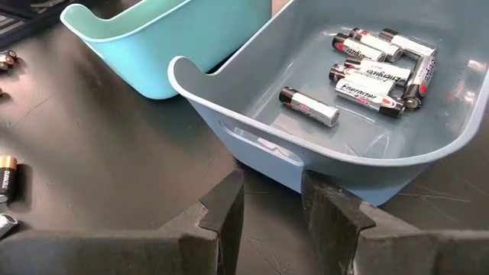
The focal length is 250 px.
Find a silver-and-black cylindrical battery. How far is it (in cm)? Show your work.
Location: (323, 113)
Edge pixels: (280, 91), (337, 119)
Size in pixels = √((337 - 280)² + (119 - 91)²) = 64 px
Real size ≈ 4.9 cm
Distance from the camera = focal length × real size / size in pixels = 250 × 4.9 / 64 = 19.1 cm
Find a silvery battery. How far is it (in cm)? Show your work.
Location: (418, 49)
Edge pixels: (378, 34), (433, 56)
Size in pixels = √((433 - 378)² + (56 - 34)²) = 59 px
Real size ≈ 4.6 cm
Distance from the camera = focal length × real size / size in pixels = 250 × 4.6 / 59 = 19.5 cm
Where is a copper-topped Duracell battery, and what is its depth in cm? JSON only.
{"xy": [8, 160], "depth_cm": 22.8}
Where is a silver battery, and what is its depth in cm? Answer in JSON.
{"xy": [383, 69], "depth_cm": 19.0}
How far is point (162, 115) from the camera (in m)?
0.235
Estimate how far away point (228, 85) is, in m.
0.177
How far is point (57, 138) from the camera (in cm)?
25.1
